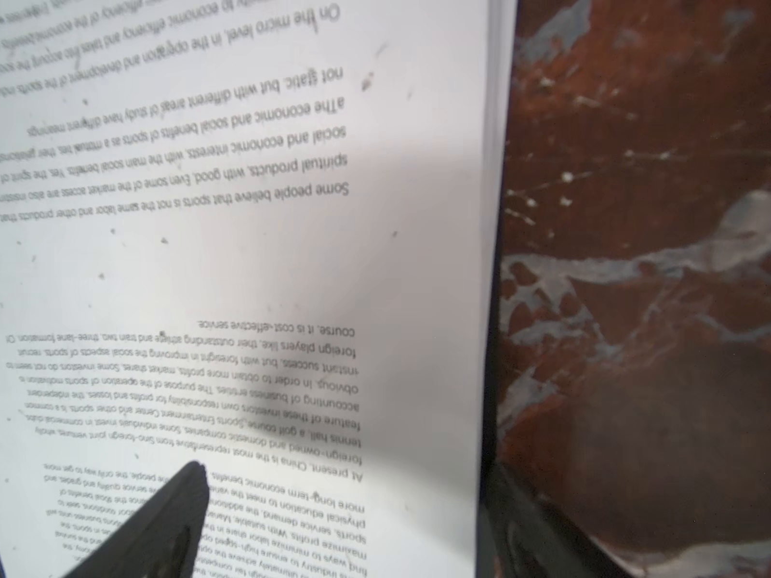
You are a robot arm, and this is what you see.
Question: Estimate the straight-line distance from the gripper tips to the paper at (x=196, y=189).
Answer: 9 cm.

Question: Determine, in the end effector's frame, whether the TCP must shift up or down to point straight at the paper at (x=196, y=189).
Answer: Up.

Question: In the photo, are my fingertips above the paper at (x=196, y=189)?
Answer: No.

